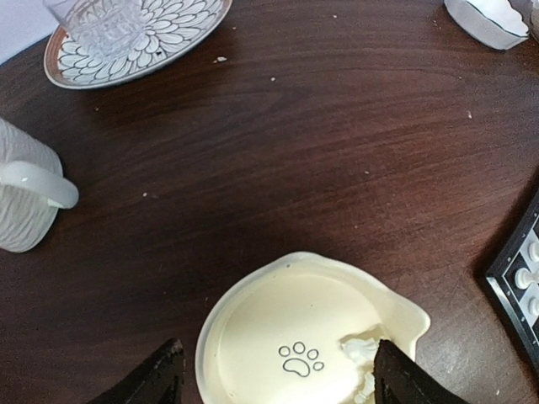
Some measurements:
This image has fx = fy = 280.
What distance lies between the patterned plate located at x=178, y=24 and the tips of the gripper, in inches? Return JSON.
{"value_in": 11.9}
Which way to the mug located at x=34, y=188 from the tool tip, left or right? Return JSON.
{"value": "left"}
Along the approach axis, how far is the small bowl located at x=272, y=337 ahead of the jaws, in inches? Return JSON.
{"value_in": 2.2}
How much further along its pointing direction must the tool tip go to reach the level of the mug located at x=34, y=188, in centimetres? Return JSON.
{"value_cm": 6.4}
